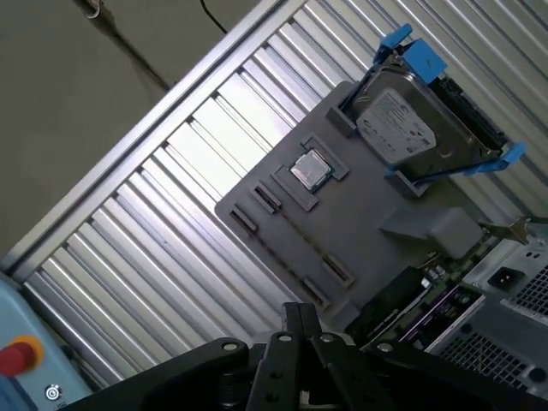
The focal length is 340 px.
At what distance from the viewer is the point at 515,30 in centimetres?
37.5

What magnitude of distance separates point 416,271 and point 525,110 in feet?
0.76

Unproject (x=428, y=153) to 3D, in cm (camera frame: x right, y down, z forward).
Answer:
(12.8, -4.6, 28.0)

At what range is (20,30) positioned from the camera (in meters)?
1.14

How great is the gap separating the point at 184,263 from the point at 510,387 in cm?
33.4

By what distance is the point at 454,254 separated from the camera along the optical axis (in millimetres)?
235

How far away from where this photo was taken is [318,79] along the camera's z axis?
376 millimetres

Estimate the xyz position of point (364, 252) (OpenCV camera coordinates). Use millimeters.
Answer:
(98, 47, 370)

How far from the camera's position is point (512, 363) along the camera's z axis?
0.812ft

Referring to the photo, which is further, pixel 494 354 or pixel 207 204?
pixel 207 204

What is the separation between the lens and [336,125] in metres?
0.36

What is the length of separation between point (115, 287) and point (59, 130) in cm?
101.6

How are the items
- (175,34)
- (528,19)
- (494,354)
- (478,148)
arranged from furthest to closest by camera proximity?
1. (175,34)
2. (528,19)
3. (494,354)
4. (478,148)

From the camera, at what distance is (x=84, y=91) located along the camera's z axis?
1146 millimetres

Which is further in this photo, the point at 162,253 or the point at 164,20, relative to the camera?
the point at 164,20

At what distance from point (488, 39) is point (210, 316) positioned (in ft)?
1.44

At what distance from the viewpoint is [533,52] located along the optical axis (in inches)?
14.79

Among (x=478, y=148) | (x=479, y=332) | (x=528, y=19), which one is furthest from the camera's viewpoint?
(x=528, y=19)

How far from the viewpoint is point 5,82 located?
1146mm

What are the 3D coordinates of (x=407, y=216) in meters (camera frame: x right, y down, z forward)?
(0.131, 0.007, 0.334)

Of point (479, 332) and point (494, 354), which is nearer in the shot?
point (494, 354)

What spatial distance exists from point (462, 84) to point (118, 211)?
412 mm

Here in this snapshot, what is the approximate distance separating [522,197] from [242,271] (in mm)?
326
